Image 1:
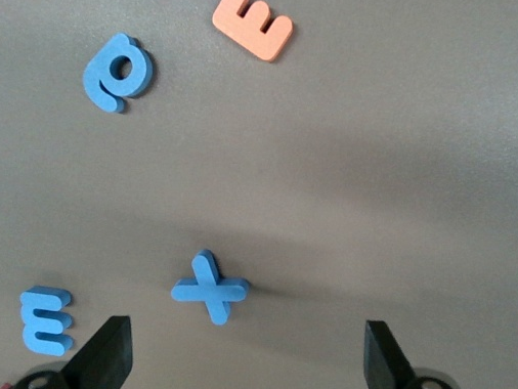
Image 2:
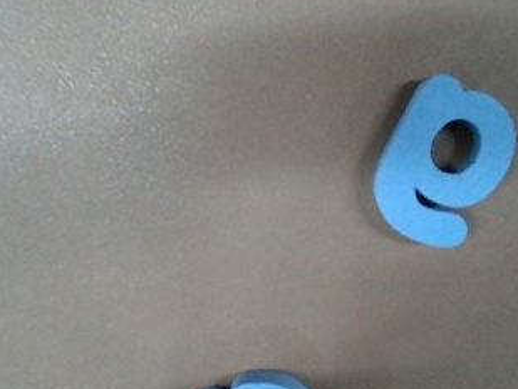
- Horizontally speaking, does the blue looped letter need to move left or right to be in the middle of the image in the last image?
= left
